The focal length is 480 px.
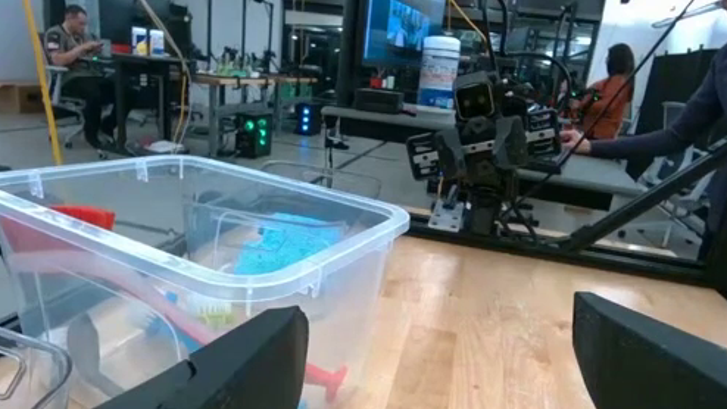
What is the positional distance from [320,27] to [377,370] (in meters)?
5.33

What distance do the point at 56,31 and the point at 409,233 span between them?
17.131ft

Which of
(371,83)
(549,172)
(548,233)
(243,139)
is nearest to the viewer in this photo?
(548,233)

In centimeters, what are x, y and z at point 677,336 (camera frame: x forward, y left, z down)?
(7.6, -5.3, 2.2)

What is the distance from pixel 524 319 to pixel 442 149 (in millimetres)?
223

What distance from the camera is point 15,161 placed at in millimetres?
4001

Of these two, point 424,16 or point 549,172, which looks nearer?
point 549,172

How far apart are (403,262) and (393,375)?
0.26 meters

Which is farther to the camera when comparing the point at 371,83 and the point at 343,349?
the point at 371,83

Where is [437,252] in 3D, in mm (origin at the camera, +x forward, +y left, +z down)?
(699, -111, 71)

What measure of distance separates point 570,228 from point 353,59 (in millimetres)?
664

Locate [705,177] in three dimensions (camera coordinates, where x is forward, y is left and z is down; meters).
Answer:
(0.673, -0.506, -0.041)

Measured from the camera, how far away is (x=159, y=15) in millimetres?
4407

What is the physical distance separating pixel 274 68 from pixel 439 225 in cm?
503.9

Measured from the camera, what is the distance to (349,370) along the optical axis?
37.1cm

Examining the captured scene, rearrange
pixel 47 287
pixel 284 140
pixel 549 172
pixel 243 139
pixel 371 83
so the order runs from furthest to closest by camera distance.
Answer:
pixel 284 140
pixel 243 139
pixel 371 83
pixel 549 172
pixel 47 287

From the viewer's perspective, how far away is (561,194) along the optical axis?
3.479ft

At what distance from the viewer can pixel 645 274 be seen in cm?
69.1

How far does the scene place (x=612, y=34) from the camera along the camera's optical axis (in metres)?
4.50

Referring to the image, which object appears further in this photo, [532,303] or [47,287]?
[532,303]

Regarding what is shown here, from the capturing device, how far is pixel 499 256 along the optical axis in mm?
709

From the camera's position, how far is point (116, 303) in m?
0.28

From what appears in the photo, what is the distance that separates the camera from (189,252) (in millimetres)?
487
